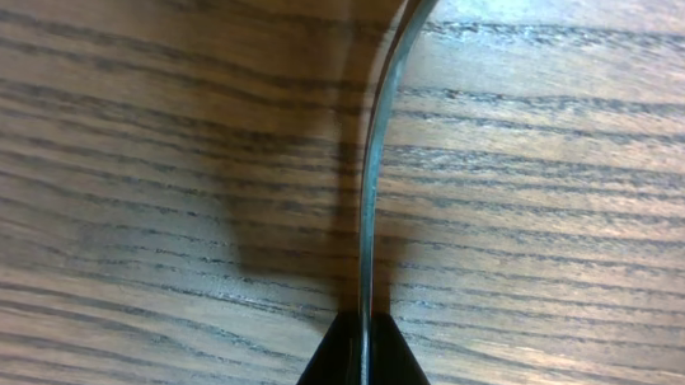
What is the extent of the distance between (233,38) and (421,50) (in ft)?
0.10

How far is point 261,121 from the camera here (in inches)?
2.98

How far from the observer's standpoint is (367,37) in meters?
0.07

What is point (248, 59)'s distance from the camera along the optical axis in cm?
7.1

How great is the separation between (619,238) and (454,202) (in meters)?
0.04

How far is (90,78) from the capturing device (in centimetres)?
7.3

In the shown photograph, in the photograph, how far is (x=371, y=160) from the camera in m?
0.08

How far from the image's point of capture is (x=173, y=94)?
7.4 cm

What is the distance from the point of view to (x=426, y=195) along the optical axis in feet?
0.27

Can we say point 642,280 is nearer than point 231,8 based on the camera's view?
No

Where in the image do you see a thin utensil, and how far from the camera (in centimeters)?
(371, 205), 8.3 centimeters

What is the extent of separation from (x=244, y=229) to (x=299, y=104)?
0.03 m

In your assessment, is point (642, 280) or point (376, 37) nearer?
point (376, 37)

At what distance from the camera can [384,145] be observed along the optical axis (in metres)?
0.08

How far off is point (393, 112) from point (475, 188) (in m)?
0.02

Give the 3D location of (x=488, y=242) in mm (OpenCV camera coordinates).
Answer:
(31, 10, 86)

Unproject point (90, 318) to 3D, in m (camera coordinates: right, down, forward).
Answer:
(-0.056, 0.028, 0.096)
